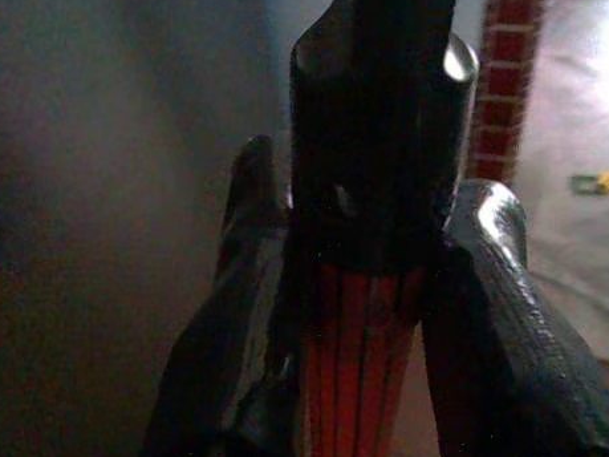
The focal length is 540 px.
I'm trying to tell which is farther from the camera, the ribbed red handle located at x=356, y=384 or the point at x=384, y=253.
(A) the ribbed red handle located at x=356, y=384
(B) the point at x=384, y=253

(A) the ribbed red handle located at x=356, y=384

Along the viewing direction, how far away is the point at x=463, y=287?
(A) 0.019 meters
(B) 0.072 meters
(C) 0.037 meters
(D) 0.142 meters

(B) 0.072 meters

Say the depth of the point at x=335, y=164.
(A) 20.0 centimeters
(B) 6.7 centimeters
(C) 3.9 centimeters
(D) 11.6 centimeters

(B) 6.7 centimeters

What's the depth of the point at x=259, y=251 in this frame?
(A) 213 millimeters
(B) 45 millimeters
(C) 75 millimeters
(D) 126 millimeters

(C) 75 millimeters

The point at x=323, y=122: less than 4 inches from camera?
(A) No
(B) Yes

(B) Yes

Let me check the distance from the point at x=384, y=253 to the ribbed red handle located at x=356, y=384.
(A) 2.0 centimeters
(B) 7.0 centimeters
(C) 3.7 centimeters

(C) 3.7 centimeters

